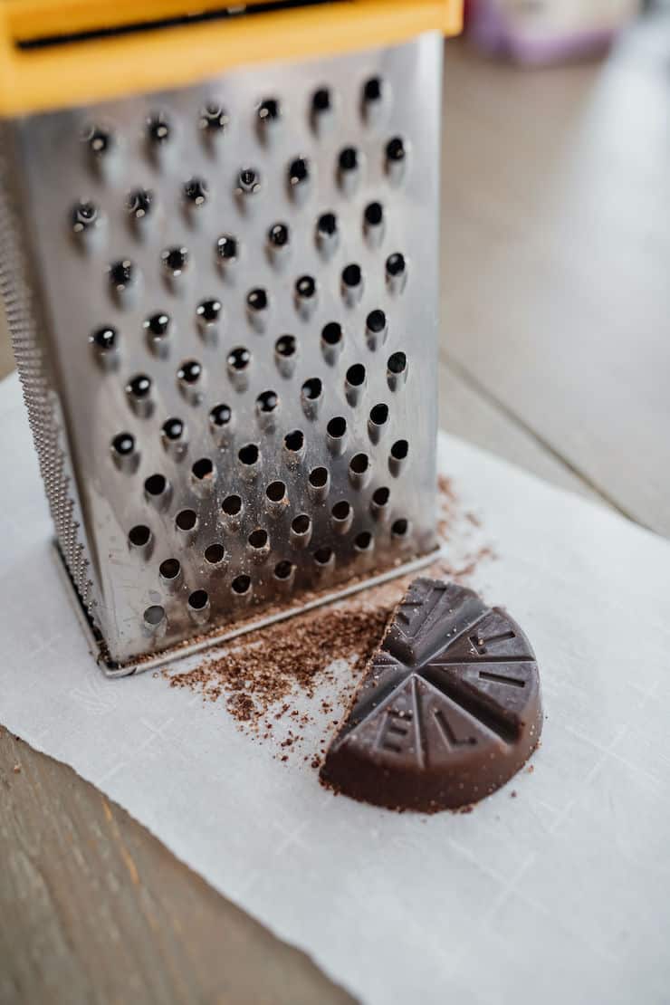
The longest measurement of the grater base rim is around 10 cm.
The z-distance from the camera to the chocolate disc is 39 cm.
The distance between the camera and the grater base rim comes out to 43 cm.
